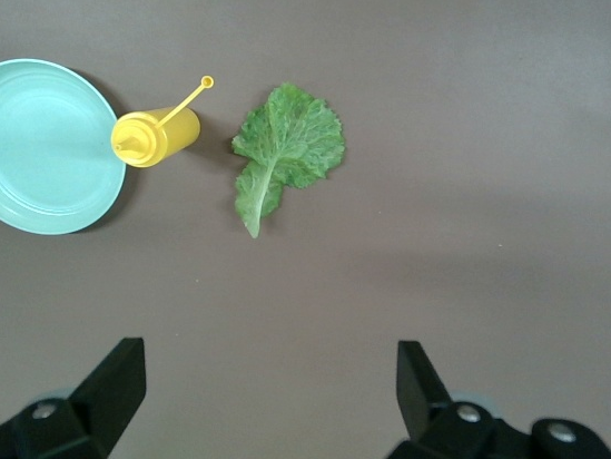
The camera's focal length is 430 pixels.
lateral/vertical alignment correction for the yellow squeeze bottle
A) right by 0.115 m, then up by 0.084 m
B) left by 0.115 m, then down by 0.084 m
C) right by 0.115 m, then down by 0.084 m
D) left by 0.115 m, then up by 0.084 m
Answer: D
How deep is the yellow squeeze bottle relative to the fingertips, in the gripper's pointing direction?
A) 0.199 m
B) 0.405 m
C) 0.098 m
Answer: A
